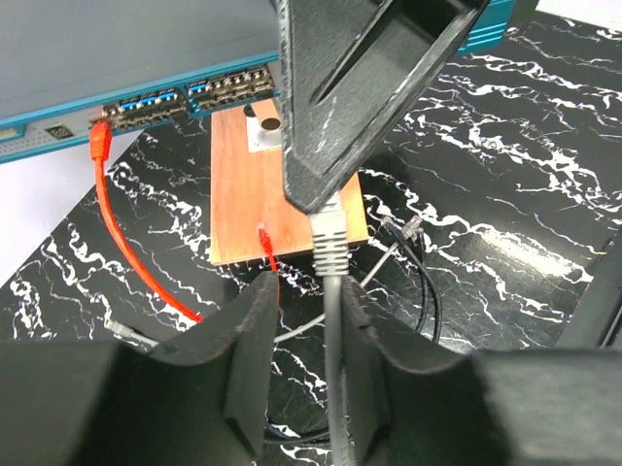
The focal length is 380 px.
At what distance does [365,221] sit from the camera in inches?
20.53

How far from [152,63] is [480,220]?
41.3cm

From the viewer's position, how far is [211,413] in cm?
6.2

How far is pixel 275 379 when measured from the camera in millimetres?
467

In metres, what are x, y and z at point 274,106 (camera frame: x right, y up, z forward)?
(-0.051, 0.174, 0.505)

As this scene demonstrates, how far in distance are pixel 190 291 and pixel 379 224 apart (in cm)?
28.1

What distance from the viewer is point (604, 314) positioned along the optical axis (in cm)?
42.4

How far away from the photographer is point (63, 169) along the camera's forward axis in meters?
0.60

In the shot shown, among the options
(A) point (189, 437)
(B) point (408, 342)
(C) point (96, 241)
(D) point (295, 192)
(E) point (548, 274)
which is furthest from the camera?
(C) point (96, 241)

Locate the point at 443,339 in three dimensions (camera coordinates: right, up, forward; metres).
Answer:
(0.155, -0.122, 0.446)

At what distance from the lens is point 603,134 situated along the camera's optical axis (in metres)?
0.50

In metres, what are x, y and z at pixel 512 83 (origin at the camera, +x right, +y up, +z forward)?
(0.298, 0.229, 0.558)

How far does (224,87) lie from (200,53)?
0.03 metres

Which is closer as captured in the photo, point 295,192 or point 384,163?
point 295,192

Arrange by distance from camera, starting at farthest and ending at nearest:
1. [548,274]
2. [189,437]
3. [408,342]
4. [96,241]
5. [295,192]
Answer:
[96,241], [548,274], [295,192], [408,342], [189,437]

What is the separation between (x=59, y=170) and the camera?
23.45 inches

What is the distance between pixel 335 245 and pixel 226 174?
0.49 metres

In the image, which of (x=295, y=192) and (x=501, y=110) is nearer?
(x=295, y=192)

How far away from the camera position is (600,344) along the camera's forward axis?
1.359 ft

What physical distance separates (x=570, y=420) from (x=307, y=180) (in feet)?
0.34

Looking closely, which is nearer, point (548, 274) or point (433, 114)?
point (548, 274)

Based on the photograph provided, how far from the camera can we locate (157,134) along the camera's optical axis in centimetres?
66.3

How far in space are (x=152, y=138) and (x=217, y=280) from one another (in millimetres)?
305
